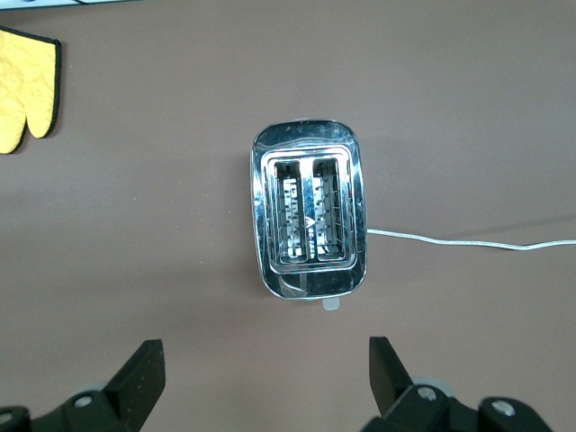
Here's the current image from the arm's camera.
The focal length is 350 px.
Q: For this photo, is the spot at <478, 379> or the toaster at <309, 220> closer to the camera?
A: the toaster at <309, 220>
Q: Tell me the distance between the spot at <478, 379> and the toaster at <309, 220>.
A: about 49.6 cm
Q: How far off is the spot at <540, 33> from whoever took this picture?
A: about 64.3 cm
